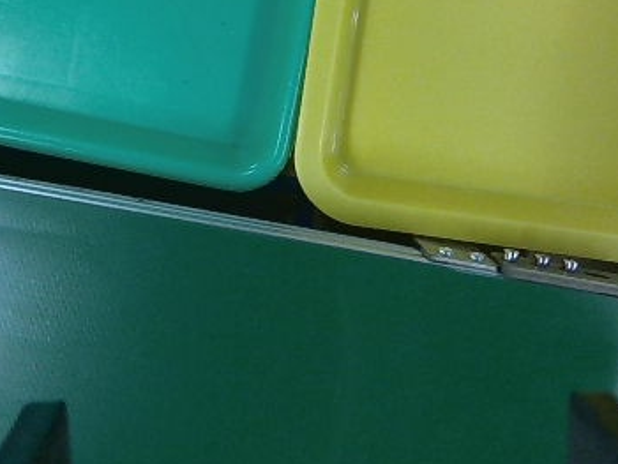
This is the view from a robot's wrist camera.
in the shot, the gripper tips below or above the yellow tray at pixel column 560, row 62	below
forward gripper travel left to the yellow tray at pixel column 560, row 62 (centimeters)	28.7
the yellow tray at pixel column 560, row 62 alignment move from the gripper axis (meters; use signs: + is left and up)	(-0.151, 0.057)
